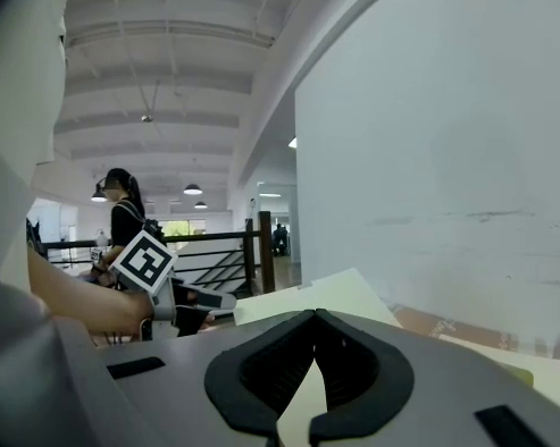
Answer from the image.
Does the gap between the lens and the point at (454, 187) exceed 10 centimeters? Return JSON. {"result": true}
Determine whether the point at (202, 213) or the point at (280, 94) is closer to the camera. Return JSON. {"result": "point at (280, 94)"}
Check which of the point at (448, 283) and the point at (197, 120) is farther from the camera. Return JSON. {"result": "point at (197, 120)"}
